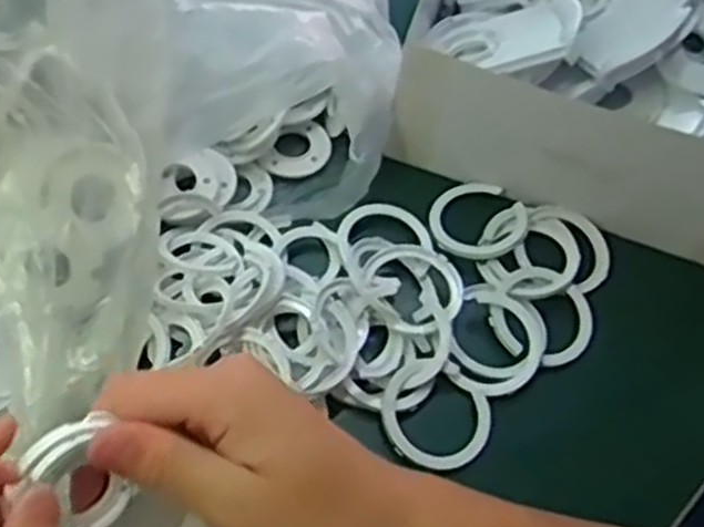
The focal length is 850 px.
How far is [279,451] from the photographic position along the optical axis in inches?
11.59

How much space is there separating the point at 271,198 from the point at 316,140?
48mm

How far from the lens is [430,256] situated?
0.45 metres

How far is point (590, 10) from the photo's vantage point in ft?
1.57

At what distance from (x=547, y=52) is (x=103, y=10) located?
22.2 centimetres

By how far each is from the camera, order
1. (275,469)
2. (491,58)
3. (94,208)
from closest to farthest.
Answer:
(275,469) → (94,208) → (491,58)

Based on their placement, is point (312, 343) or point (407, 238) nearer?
point (312, 343)

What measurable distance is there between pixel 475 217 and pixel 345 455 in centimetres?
20.8

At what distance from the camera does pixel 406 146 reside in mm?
490

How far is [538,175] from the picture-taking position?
472 mm

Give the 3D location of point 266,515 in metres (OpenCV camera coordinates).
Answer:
(-0.029, 0.084, 0.291)

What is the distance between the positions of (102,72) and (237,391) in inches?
7.94

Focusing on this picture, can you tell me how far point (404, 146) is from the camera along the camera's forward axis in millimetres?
490

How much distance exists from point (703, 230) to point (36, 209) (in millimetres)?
337

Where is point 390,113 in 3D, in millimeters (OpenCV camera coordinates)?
(21, -83, 471)

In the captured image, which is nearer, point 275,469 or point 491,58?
point 275,469

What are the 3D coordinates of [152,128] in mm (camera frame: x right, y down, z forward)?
(-102, -69, 423)

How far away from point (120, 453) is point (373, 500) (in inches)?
3.52

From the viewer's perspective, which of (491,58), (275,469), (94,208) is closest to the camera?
(275,469)

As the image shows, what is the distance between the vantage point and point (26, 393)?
0.35 meters

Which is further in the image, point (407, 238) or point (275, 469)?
point (407, 238)

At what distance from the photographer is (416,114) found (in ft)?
1.53

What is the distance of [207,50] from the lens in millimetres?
417
